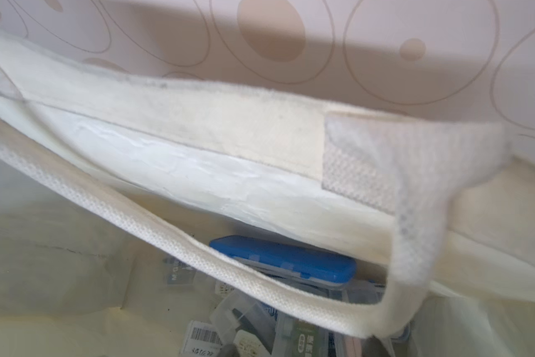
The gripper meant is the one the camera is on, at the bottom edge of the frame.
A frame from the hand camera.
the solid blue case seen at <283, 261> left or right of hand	left
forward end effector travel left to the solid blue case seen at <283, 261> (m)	0.153
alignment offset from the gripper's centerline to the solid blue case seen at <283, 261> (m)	left: 0.018, then down: 0.086
